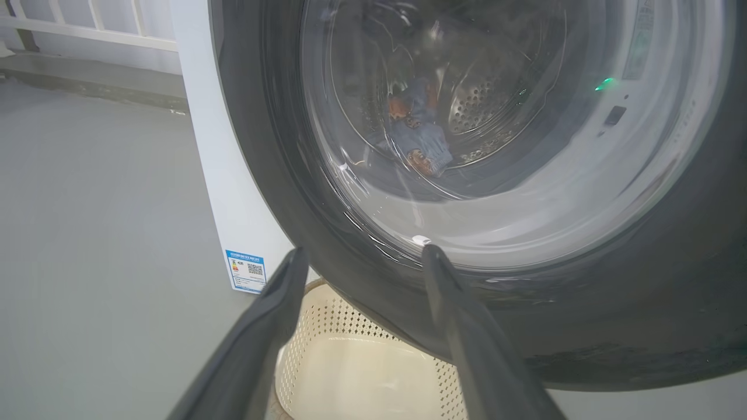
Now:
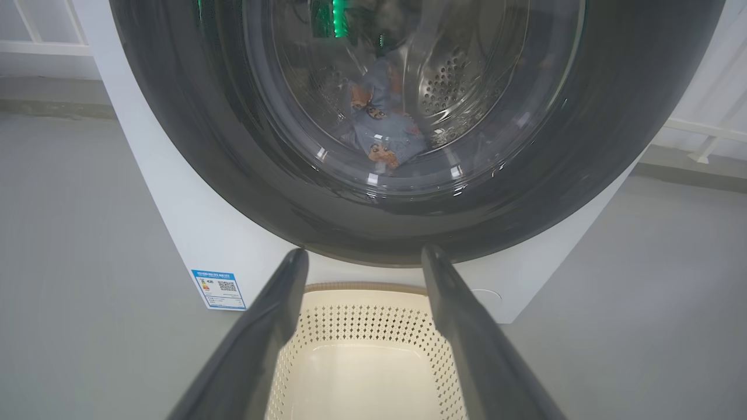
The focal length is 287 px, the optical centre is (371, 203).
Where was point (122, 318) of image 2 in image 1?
[153, 288]
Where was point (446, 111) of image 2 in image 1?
[474, 130]
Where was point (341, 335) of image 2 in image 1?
[353, 329]
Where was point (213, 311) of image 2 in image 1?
[237, 292]
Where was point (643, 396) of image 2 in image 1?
out of view
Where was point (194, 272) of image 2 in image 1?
[227, 252]
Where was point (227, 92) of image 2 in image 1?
[292, 94]
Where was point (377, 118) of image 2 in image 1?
[415, 128]
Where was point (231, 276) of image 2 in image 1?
[260, 260]
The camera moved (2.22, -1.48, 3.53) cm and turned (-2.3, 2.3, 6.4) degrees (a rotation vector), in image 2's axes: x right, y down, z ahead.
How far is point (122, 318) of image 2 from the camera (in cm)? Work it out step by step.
In image 1: (153, 288)
Lens distortion: too large to triangulate
Estimated depth ≈ 49.1 cm
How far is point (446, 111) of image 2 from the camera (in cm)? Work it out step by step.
In image 1: (474, 130)
Lens distortion: small
Corrected for the turn = (474, 130) rotated by (2.3, -2.3, -6.4) degrees = (453, 108)
Parallax in x = 453 − 446 = 7 px, too small to triangulate
Estimated depth ≈ 36.4 cm
